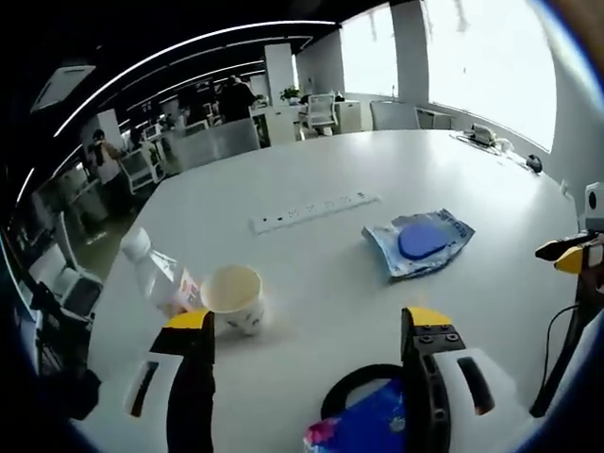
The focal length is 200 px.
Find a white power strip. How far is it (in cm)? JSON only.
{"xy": [316, 209], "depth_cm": 43.6}
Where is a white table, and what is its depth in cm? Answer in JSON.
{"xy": [310, 283], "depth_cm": 29.0}
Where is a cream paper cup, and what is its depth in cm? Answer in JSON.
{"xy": [234, 297], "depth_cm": 22.9}
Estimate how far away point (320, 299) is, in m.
0.267
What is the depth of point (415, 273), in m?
0.269
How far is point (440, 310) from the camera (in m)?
0.219
